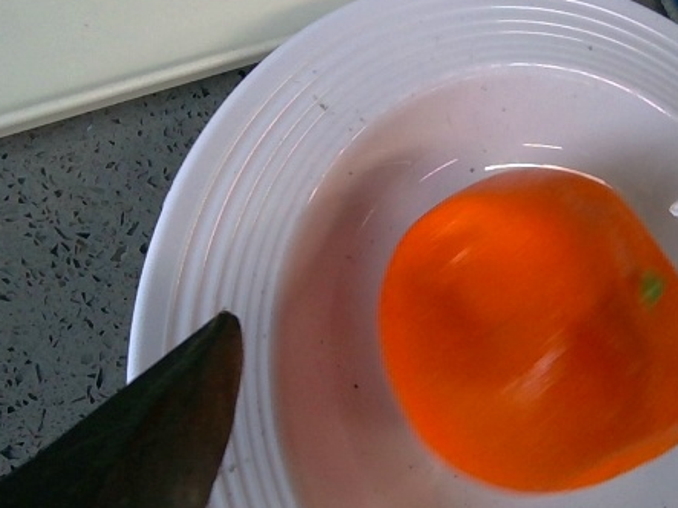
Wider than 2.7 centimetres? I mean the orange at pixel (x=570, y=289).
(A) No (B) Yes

(B) Yes

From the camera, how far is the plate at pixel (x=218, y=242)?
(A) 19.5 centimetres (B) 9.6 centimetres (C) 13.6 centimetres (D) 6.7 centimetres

(C) 13.6 centimetres

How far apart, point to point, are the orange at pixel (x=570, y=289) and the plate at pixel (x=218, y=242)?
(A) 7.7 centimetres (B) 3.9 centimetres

(A) 7.7 centimetres

